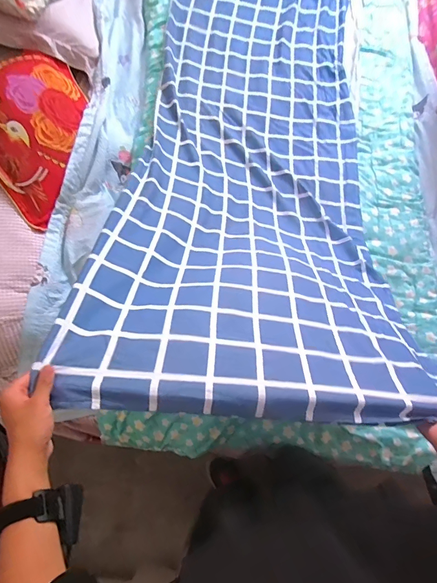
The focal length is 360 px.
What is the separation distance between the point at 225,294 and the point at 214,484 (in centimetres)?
82.7

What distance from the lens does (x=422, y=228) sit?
42.90 inches

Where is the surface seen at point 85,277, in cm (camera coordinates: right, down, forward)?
(-22.1, -1.8, 61.1)

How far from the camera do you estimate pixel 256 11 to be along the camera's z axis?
4.584 ft

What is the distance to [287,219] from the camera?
3.377 ft

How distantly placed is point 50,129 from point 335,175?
810mm

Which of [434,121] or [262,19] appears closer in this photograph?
[434,121]

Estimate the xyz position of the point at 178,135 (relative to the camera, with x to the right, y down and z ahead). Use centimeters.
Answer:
(-11.3, -42.3, 108.4)

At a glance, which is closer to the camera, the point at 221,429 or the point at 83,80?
the point at 221,429

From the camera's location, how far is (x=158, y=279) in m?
0.713

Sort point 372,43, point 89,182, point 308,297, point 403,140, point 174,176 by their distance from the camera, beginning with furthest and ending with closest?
point 372,43, point 403,140, point 89,182, point 174,176, point 308,297

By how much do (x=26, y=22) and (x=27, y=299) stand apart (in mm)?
811

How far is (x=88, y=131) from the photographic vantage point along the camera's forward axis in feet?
3.629

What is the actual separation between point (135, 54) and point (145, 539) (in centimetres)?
160.4

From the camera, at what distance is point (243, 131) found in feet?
3.885

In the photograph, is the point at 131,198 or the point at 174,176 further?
the point at 174,176

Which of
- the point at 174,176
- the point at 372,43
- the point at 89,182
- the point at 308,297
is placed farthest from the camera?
the point at 372,43

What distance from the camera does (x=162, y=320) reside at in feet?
1.967

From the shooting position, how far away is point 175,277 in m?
0.730

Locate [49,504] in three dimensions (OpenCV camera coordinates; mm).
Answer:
(-191, 241, 378)

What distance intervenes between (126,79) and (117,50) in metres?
0.114

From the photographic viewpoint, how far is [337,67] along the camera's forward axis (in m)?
1.298

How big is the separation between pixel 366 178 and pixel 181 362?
896 millimetres
